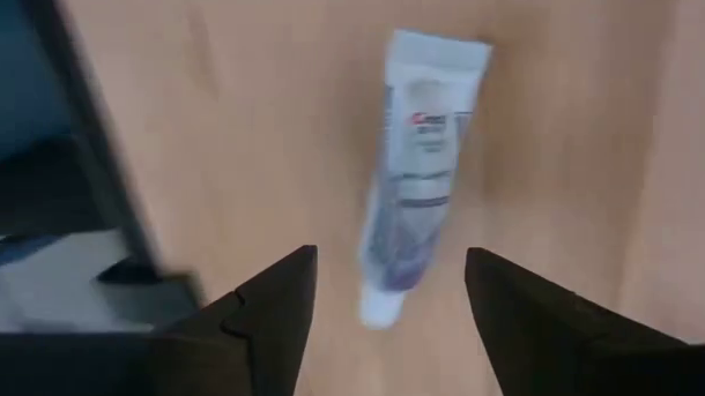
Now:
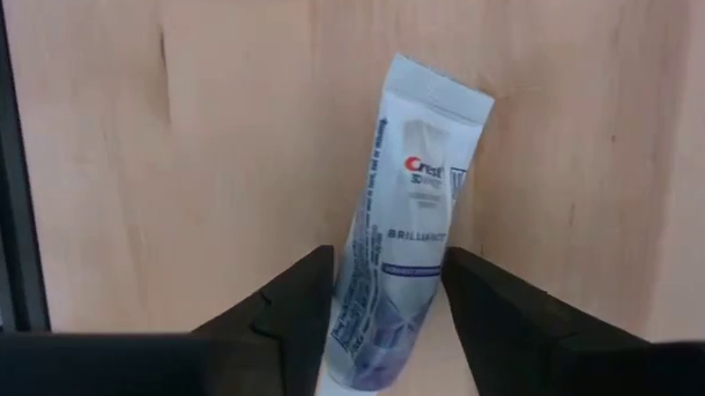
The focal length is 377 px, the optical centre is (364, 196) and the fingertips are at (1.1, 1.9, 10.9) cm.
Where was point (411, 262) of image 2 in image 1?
[422, 196]
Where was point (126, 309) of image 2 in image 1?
[207, 233]
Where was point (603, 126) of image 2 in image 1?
[595, 65]
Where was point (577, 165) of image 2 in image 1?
[572, 102]
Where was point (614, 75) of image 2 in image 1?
[601, 17]
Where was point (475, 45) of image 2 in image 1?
out of view
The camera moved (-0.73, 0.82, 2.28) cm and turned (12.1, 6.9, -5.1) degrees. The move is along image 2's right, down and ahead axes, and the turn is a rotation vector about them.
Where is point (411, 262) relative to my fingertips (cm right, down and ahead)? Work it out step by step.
Same point in image 1: (422, 196)
Lens distortion: small
Without the rotation = (422, 196) rotated by (-12.1, -6.9, 5.1) degrees = (373, 280)
Shift in x = 373 − 411 = -38 px
Pixels from centre = 373 − 364 = 9 px
Depth = (focal length × move right − pixels from centre × move ahead) / shift = (377 × (-0.73) − 9 × 2.28) / (-38) = (-275.21 − 20.52) / (-38) = -295.73 / (-38) = 7.8 cm
Right of the camera = (x − centre x) × depth / focal length = (411 − 364) × 7.8 / 377 = 1.0 cm
Down from the camera = (y − centre y) × depth / focal length = (262 − 196) × 7.8 / 377 = 1.4 cm
From the fingertips = (right, down, depth) − fingertips = (1.0, 1.4, 7.8) − (1.1, 1.9, 10.9) = (-0.1, -0.5, -3.1) cm
Is that point where the fingertips would close? maybe
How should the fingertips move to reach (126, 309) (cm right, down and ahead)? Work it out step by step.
Same point in image 1: (207, 233)
Lens distortion: small, but the point shifts too little to triangulate reliably
Depth by eye ≈ 12.4 cm
Right of the camera = (x − centre x) × depth / focal length = (126 − 364) × 12.4 / 377 = -7.8 cm
Down from the camera = (y − centre y) × depth / focal length = (309 − 196) × 12.4 / 377 = 3.7 cm
From the fingertips = (right, down, depth) − fingertips = (-7.8, 3.7, 12.4) − (1.1, 1.9, 10.9) = (-8.9, 1.8, 1.5) cm
Is that point where the fingertips would close? no
